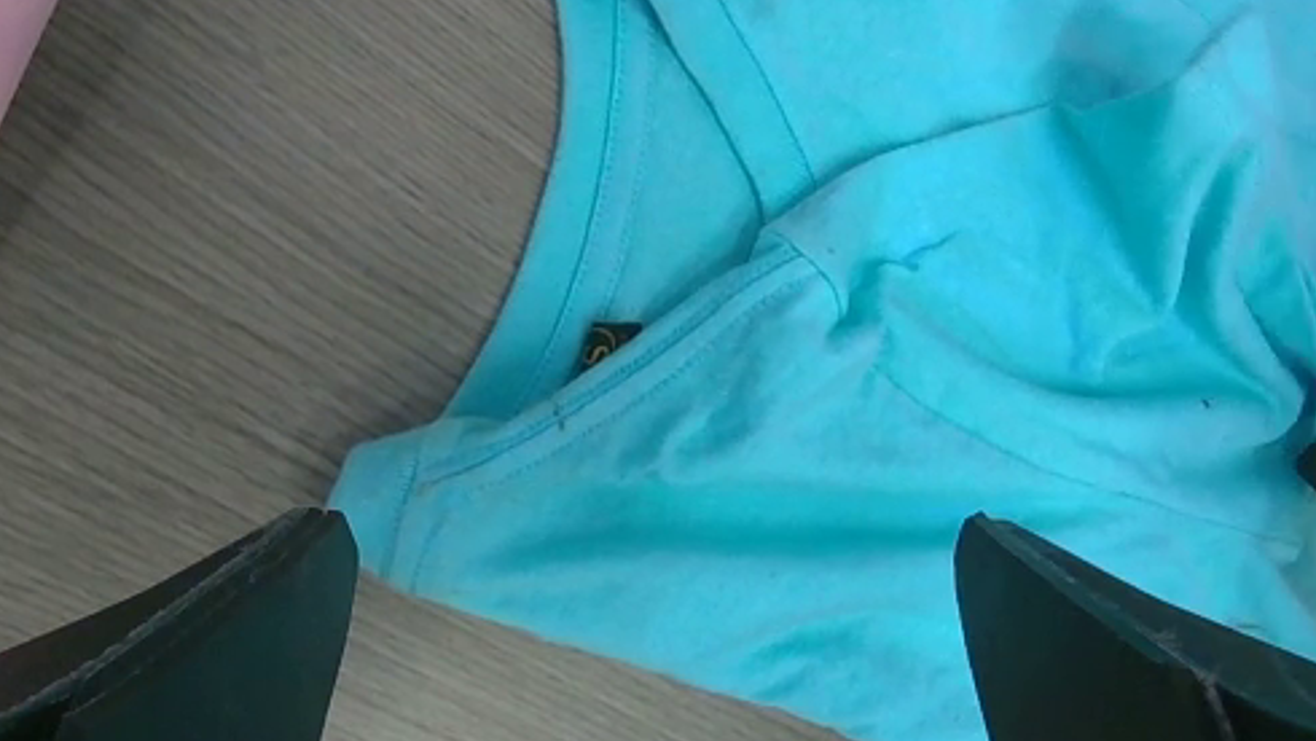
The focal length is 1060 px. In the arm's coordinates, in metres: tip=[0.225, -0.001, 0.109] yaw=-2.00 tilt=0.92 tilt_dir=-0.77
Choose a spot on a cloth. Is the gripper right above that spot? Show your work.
Cloth: pixel (1000, 186)
Going straight down, the gripper lands at: (511, 483)
Offset right in the picture ~ 0.140 m
Offset up in the picture ~ 0.073 m
Picture right, in the arm's axes = (cos(yaw), sin(yaw)) = (cos(-2.00), sin(-2.00)) = (-0.416, -0.909)
Picture up, in the arm's axes = (-sin(yaw), cos(yaw)) = (0.909, -0.416)
Move = offset right * picture right + offset up * picture up = 0.140 * (-0.416, -0.909) + 0.073 * (0.909, -0.416) = (0.008, -0.158) m
New position = tip + move = (0.225, -0.001) + (0.008, -0.158) = (0.233, -0.159) m
Distance to move = sqrt(0.008**2 + (-0.158)**2) = 0.158 m
Lined up (within 0.02 m)? 0.158 >= 0.02, so no
